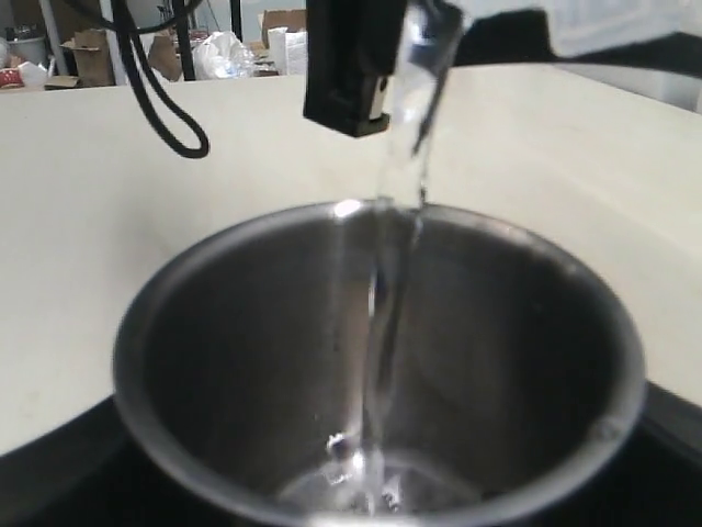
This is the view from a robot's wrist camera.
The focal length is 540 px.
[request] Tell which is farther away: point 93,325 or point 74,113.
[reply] Point 74,113.
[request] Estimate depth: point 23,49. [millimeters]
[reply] 2066 millimeters.
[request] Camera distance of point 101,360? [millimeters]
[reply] 187 millimeters.
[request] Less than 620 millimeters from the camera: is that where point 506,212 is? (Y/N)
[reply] Y.
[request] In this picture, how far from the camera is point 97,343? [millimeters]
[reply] 195 millimeters.
